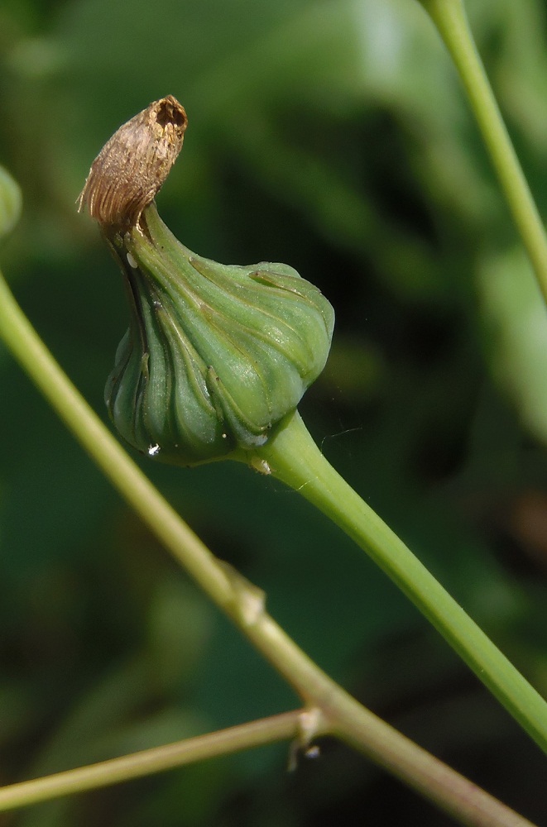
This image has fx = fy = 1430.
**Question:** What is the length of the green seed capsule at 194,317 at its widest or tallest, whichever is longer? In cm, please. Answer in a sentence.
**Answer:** From one end to the other, the green seed capsule at 194,317 is roughly 1.5 centimeters.

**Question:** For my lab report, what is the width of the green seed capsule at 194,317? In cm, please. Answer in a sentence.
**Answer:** The real width of the green seed capsule at 194,317 is roughly 0.8 centimeters.

